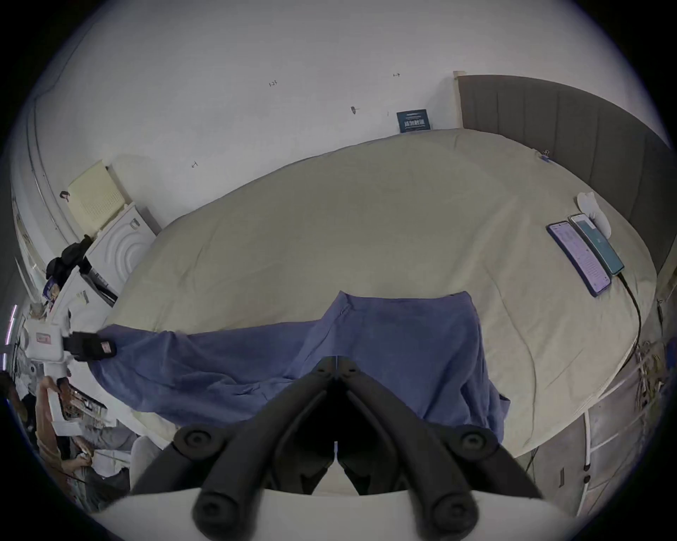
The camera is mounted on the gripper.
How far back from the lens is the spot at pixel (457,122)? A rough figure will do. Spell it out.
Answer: thirty inches
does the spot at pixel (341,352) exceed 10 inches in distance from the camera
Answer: no
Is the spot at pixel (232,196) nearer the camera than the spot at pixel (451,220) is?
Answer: no
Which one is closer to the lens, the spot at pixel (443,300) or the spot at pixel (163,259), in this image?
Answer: the spot at pixel (443,300)
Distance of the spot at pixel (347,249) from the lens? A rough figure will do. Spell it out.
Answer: thirteen inches
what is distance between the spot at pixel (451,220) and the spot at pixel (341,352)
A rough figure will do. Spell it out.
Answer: eleven inches
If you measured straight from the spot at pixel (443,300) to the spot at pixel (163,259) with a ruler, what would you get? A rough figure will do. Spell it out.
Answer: thirty-eight inches
